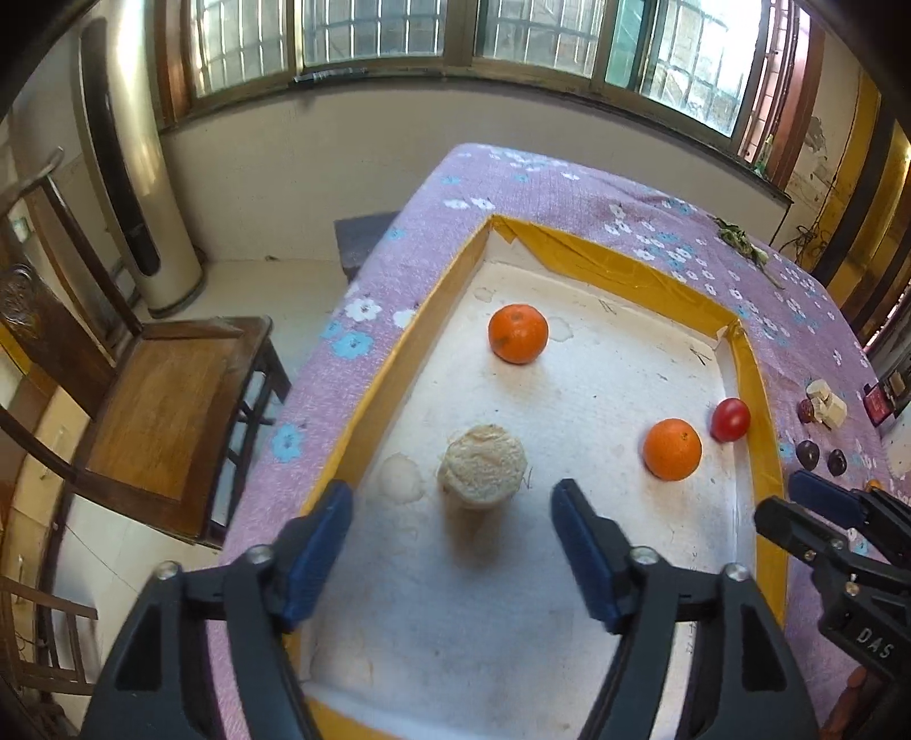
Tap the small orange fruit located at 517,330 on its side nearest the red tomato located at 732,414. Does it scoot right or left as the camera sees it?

left

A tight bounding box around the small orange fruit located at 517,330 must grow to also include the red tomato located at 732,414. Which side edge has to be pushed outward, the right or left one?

right

